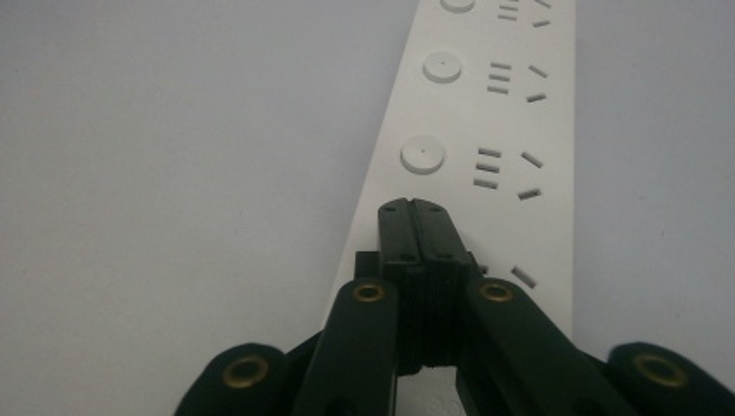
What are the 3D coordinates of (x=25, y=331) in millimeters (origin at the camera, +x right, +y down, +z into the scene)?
(-124, 45, 136)

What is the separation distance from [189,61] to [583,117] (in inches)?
7.97

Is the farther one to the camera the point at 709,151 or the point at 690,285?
the point at 709,151

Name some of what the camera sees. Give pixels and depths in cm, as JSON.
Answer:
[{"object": "power strip", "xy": [484, 130], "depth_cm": 13.9}, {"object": "round button", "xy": [423, 155], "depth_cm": 13.1}]

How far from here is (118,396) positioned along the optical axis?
126 mm

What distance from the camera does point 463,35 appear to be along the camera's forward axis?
163 millimetres

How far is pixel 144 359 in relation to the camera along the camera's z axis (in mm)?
132

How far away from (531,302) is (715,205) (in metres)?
0.149

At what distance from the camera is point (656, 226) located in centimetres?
15.3

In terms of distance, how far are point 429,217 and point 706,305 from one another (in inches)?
4.90

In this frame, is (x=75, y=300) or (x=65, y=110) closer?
(x=75, y=300)

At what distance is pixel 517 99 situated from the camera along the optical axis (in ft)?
0.477

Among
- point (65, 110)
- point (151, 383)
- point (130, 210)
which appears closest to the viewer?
point (151, 383)

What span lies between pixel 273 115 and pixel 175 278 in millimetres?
86

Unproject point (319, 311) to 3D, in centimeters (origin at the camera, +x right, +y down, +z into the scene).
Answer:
(-1.8, 3.8, 14.0)

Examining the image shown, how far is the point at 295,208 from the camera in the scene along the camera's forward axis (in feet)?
0.522

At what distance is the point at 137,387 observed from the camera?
5.02 inches

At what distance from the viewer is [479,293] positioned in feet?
0.228
